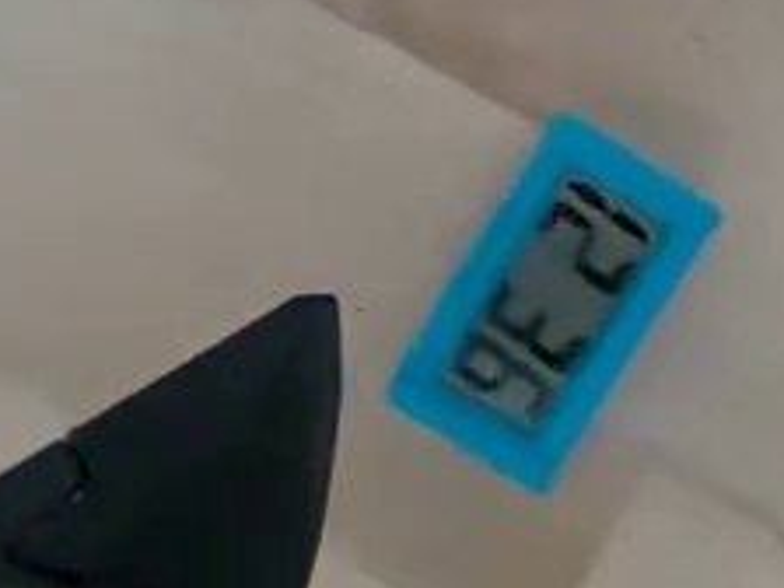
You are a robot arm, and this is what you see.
1. Tell me the distance from the viewpoint to the digital display @ (575, 264). Answer in centimetres. Reply in plain English.
Seen from the camera, the digital display @ (575, 264) lies at a depth of 20.9 cm.
2. Can u tell how long the digital display @ (575, 264) is
Answer in centimetres. Reply in plain English.
Measured end to end, the digital display @ (575, 264) is approximately 4.4 cm.
3. To grasp the digital display @ (575, 264), what opening width is needed in centimetres? Reply in plain English.
To grasp the digital display @ (575, 264), the gripper must open about 2.1 cm.
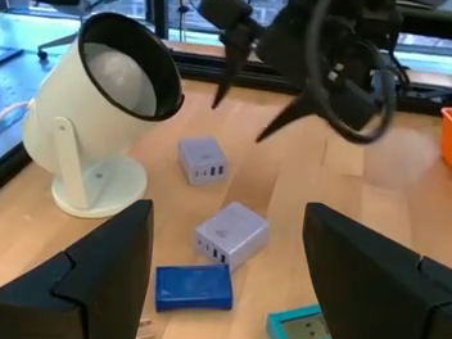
4. Tell me the distance from the viewpoint to the blue block @ (191, 285). Answer in centimetres. Reply in plain English.
Seen from the camera, the blue block @ (191, 285) lies at a depth of 33.6 cm.
5. Can u tell how long the blue block @ (191, 285) is
Answer in centimetres. Reply in plain English.
Measured end to end, the blue block @ (191, 285) is approximately 6.1 cm.
6. To grasp the blue block @ (191, 285), what opening width is needed in centimetres? Reply in plain English.
To grasp the blue block @ (191, 285), the gripper must open about 3.4 cm.
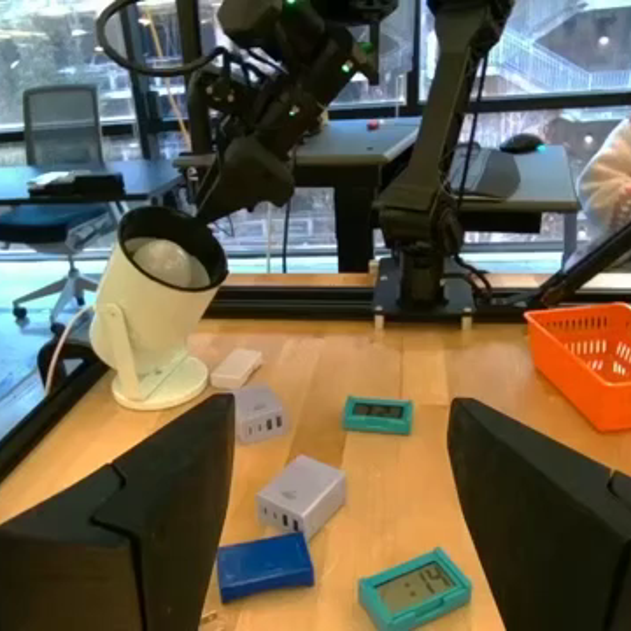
7. Tell me the distance from the viewpoint to the white lamp. Answer in centimetres. Reply in plain English.
Seen from the camera, the white lamp lies at a depth of 54.8 cm.
8. Can u tell how long the white lamp is
Answer in centimetres. Reply in plain English.
Measured end to end, the white lamp is approximately 20.4 cm.
9. To grasp the white lamp, what opening width is needed in centimetres? Reply in plain English.
To grasp the white lamp, the gripper must open about 9.6 cm.
